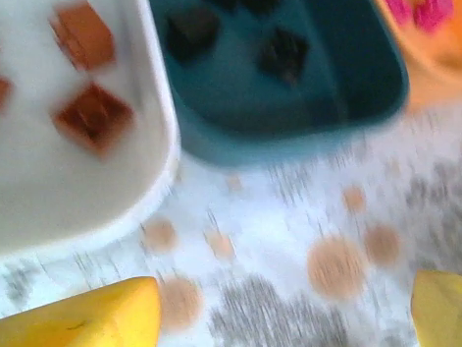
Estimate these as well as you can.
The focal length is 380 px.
does the gripper need to shift right to line up with the teal tub at (x=239, y=117)
Answer yes or no. no
gripper to the white tub at (x=38, y=199): go left or go right? left
10in forward along the gripper axis — would that still leave it short of the teal tub at (x=239, y=117)? Answer yes or no. no
